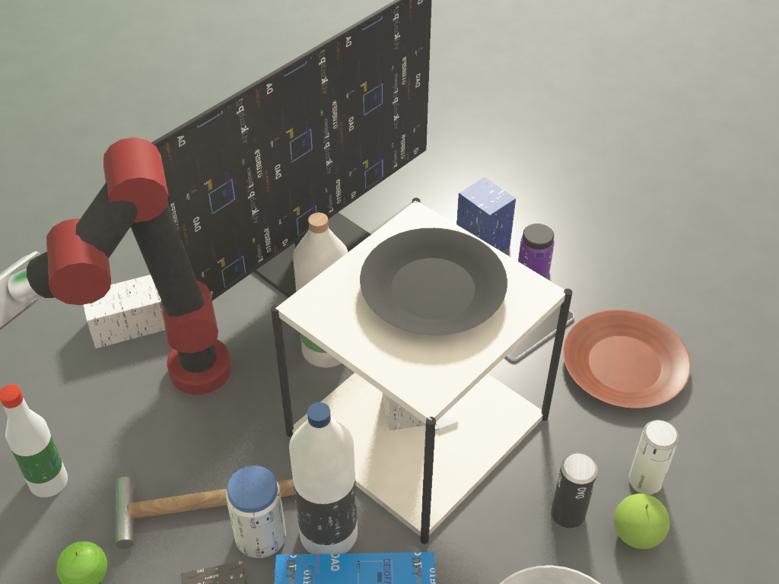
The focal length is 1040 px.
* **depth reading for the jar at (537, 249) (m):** 1.9
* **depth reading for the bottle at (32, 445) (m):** 1.5
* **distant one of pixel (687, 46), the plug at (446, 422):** pixel (687, 46)
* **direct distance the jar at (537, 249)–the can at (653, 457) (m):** 0.5
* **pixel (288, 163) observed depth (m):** 1.7
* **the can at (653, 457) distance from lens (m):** 1.5
